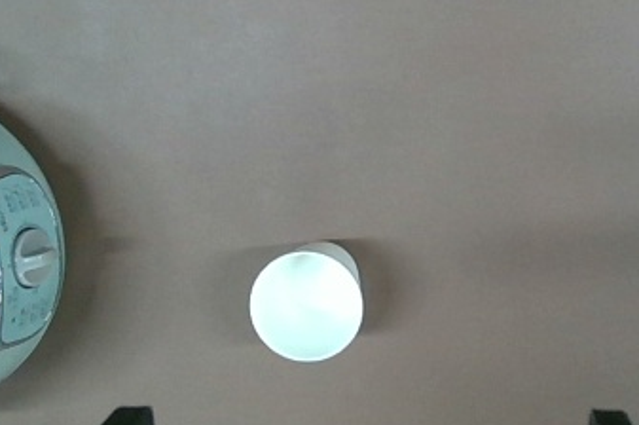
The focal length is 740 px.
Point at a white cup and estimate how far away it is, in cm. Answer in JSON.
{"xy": [308, 304], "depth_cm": 50.0}
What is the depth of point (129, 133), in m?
0.570
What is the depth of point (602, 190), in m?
0.572
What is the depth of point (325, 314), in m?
0.500
